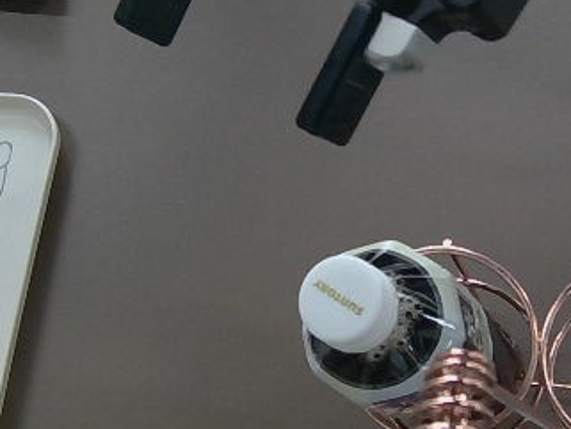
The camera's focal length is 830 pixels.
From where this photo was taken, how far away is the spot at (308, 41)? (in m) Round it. 0.54m
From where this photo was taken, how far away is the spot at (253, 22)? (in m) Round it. 0.55m
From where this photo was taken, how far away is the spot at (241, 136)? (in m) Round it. 0.53m
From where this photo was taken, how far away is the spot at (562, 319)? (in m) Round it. 0.46m
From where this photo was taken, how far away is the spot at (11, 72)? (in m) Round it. 0.57m
